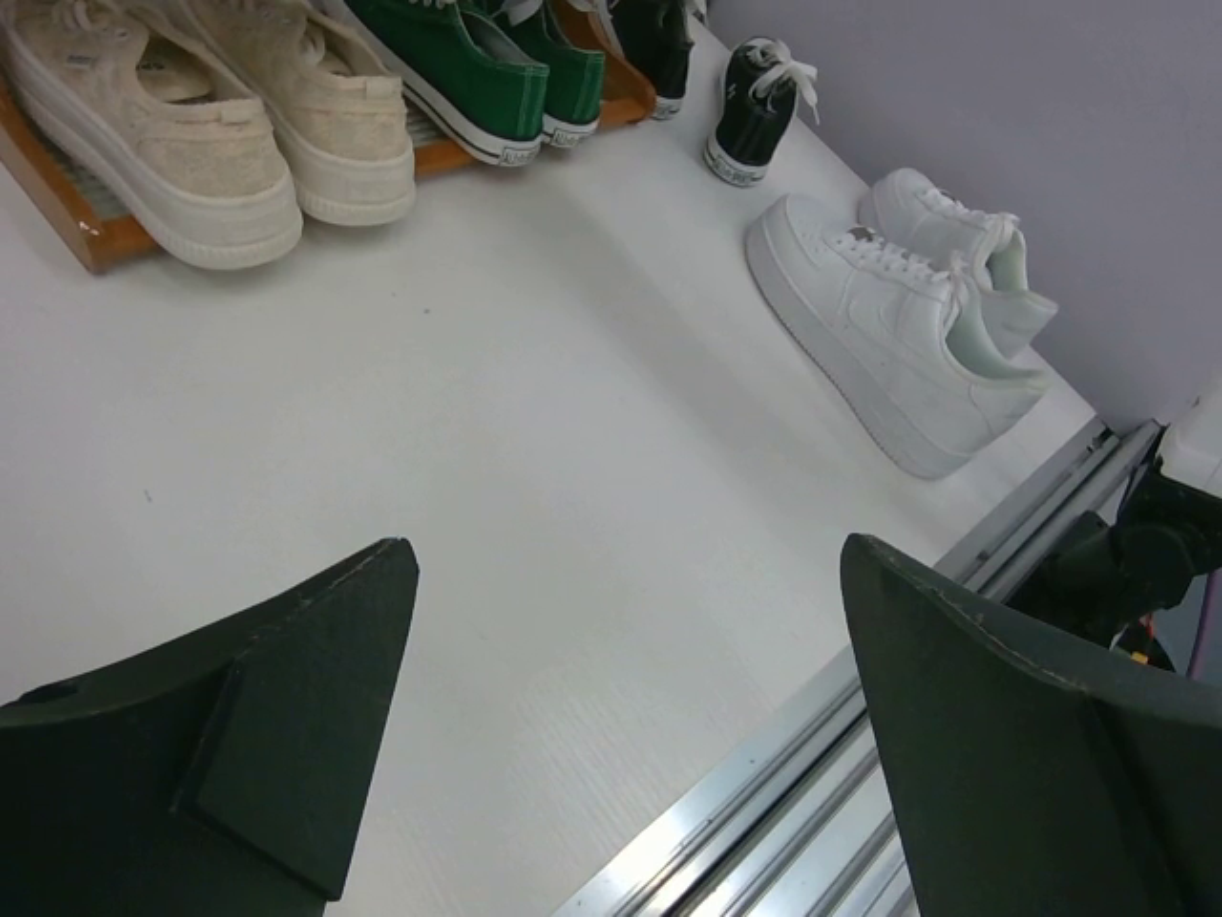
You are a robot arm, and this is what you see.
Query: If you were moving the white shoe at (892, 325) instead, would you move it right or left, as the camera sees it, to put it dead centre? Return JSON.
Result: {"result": "left"}
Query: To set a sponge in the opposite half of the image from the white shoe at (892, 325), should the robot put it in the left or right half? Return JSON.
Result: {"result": "left"}
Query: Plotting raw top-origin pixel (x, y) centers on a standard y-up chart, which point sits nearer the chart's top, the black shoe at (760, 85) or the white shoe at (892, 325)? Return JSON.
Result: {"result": "the white shoe"}
